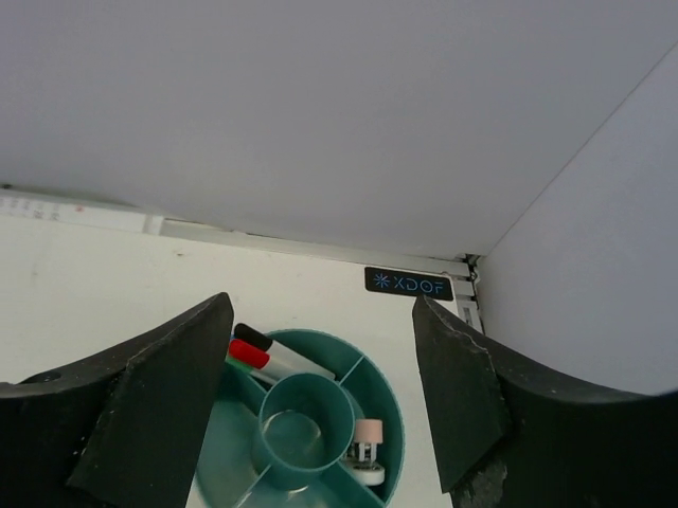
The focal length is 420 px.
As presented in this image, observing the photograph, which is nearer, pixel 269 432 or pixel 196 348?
pixel 196 348

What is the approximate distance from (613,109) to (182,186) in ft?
1.438

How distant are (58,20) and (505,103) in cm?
37.5

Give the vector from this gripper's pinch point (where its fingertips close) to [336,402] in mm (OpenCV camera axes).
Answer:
(4, 84, 142)

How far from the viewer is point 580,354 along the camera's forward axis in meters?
0.384

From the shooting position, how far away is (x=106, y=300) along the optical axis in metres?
0.401

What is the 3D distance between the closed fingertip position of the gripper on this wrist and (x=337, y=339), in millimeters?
184

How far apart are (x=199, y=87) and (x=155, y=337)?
322 millimetres

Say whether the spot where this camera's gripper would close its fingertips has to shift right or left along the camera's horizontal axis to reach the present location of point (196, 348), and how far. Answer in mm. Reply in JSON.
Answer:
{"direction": "left", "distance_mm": 33}

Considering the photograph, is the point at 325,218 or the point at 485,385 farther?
the point at 325,218

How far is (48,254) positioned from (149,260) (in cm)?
9.6

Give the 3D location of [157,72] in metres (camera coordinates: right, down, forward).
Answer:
(-0.156, -0.161, 0.352)

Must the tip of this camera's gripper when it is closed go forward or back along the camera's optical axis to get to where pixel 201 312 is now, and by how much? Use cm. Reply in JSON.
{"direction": "back", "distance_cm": 2.8}

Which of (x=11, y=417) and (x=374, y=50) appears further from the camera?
(x=374, y=50)

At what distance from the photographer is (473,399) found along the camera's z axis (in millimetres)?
88

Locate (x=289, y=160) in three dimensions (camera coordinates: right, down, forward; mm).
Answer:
(-51, -103, 429)

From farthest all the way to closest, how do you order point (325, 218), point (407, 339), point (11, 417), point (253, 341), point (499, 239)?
point (499, 239), point (325, 218), point (407, 339), point (253, 341), point (11, 417)

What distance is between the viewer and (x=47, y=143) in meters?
0.413

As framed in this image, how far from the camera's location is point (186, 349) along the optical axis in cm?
10.8

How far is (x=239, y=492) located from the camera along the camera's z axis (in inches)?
12.33

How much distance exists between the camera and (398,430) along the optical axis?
0.303m

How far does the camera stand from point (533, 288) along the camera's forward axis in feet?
1.505

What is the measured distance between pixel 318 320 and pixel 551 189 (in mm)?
291

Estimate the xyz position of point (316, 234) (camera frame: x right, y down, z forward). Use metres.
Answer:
(-0.029, -0.032, 0.519)

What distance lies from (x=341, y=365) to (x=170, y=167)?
0.278m

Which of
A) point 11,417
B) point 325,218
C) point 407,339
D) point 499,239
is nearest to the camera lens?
point 11,417

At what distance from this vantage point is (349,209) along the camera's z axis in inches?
19.11
